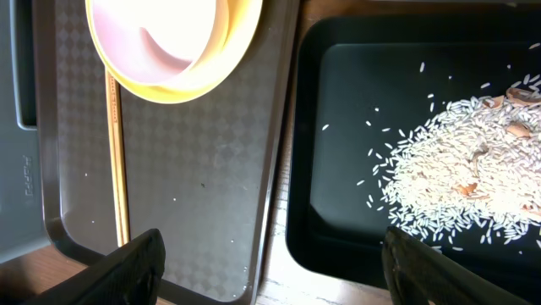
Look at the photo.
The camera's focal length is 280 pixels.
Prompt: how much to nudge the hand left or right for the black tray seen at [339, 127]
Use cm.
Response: Close to 5.8 cm right.

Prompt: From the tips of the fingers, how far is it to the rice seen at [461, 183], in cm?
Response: The fingertips are 17.6 cm from the rice seen at [461, 183].

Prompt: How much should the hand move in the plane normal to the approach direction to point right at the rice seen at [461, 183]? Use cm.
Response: The sideways and vertical offset from the gripper's axis to the rice seen at [461, 183] is 14.1 cm right and 3.3 cm down.

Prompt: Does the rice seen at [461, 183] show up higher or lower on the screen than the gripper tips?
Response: In the camera image, the rice seen at [461, 183] appears higher than the gripper tips.

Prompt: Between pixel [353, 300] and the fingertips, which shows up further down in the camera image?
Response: In the camera image, pixel [353, 300] appears further down.

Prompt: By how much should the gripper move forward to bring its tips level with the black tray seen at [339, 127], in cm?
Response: Around 14.3 cm forward.

